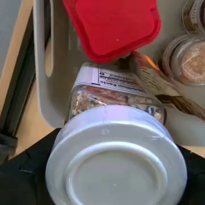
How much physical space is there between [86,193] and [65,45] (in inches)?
5.95

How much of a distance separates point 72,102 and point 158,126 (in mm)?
36

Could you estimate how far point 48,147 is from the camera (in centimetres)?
7.6

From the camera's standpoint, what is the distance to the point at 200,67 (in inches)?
5.57

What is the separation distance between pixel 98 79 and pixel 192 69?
0.086m

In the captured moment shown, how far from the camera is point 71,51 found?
18.7 cm

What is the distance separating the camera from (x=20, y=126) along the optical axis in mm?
220

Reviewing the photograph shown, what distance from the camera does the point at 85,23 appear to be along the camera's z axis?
106 mm

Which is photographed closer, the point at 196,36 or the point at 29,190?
the point at 29,190

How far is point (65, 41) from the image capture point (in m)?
0.179

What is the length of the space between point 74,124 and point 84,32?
6.8 centimetres

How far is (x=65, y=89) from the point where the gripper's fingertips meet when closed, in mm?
78

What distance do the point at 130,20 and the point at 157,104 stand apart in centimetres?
5.5

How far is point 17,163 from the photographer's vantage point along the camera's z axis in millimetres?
62

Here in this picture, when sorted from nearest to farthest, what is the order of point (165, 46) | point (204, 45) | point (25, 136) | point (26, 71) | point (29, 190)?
point (29, 190) < point (204, 45) < point (165, 46) < point (26, 71) < point (25, 136)

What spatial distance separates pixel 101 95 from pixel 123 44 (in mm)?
48

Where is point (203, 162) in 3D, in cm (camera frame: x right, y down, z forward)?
(3.6, 2.2, 6.9)

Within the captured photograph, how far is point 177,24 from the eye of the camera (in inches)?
7.23

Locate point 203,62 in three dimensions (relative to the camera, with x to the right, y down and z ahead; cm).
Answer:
(7.2, -2.9, 14.0)

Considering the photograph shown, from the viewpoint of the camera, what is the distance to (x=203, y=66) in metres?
0.141

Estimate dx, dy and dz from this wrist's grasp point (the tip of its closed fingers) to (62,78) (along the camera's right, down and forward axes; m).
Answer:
(-0.037, -0.043, 0.062)

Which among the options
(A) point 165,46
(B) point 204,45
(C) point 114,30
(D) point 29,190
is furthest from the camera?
(A) point 165,46

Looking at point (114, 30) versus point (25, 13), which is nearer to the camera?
point (114, 30)

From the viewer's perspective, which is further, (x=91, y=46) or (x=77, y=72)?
(x=77, y=72)

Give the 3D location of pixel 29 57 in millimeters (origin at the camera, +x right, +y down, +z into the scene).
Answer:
(-78, -48, 190)

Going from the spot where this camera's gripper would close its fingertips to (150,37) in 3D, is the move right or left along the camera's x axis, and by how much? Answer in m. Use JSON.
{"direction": "right", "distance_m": 0.029}

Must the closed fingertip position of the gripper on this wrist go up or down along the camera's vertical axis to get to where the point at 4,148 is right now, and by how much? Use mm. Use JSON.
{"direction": "down", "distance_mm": 33}
